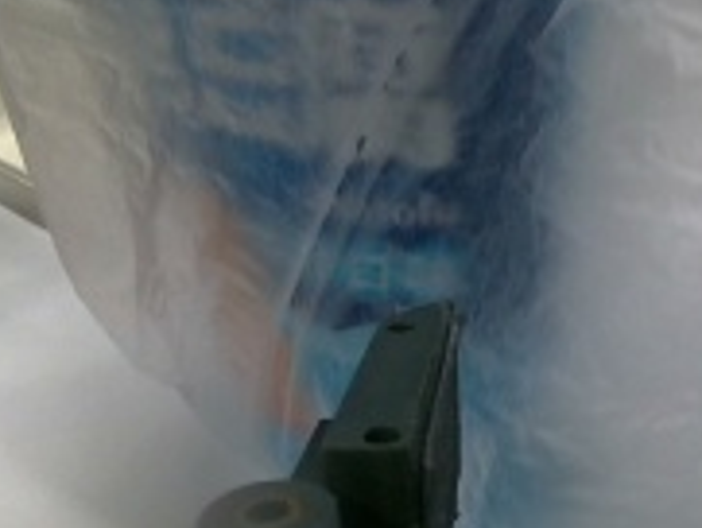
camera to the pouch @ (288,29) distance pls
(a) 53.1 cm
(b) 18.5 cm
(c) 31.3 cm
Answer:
b
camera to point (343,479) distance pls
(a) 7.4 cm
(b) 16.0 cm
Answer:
a
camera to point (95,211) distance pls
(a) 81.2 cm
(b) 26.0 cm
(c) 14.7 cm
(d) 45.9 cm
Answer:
b
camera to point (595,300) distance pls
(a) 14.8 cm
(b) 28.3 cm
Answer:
a
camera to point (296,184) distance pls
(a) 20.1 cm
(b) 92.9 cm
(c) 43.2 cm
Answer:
a
